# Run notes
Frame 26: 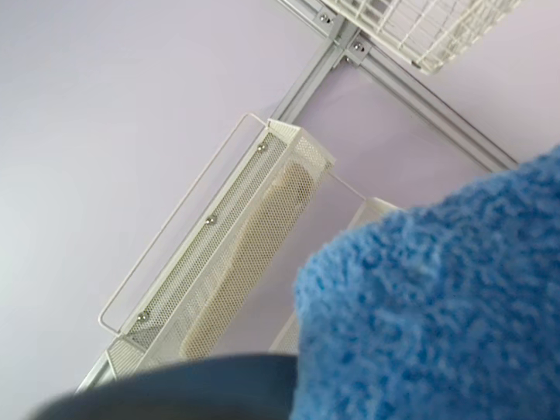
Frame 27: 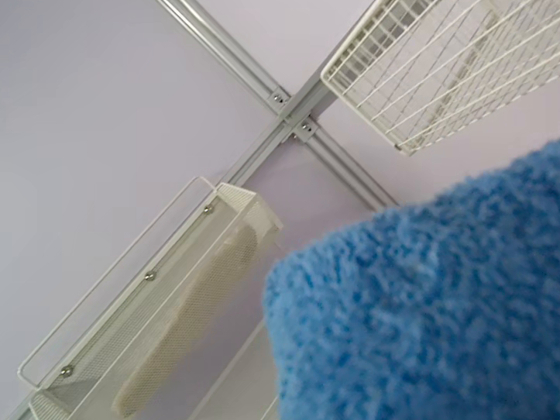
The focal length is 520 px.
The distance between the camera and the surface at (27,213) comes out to 76.7 cm.
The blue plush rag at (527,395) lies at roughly 5.7 cm from the camera.
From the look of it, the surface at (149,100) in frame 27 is 81.8 cm from the camera.
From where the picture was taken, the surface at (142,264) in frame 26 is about 74.7 cm away.
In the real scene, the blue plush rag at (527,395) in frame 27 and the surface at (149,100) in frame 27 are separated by 81.1 cm, point to point.
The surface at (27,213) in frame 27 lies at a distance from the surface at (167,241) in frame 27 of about 17.9 cm.
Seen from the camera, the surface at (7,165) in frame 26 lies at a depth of 74.9 cm.
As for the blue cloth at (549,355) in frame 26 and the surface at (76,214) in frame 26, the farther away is the surface at (76,214) in frame 26.
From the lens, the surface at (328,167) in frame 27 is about 86.0 cm away.
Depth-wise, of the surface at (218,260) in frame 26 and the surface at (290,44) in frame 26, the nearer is the surface at (218,260) in frame 26.
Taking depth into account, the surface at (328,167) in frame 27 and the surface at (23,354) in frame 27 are 47.6 cm apart.
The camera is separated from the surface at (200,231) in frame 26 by 73.3 cm.
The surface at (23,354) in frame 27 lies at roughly 74.8 cm from the camera.
